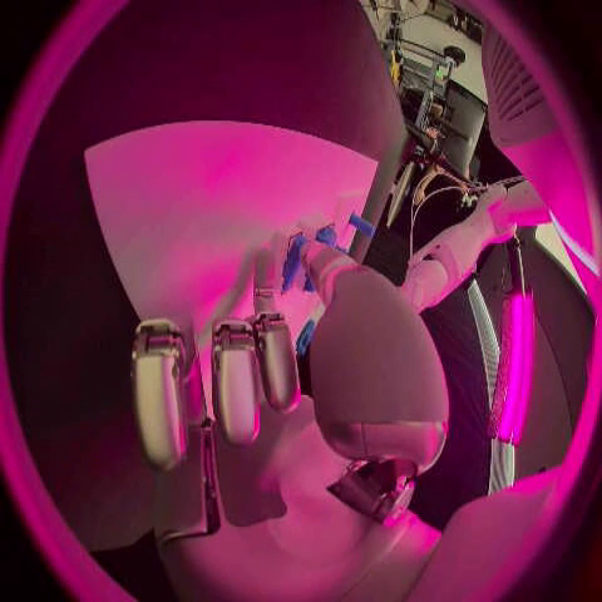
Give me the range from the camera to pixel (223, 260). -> It's 0.11 m away.
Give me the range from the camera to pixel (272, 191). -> It's 0.11 m away.
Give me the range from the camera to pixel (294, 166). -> It's 0.12 m away.
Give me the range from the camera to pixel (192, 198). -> It's 0.07 m away.
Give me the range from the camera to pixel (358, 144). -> It's 0.18 m away.
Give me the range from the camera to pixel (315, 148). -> It's 0.12 m away.
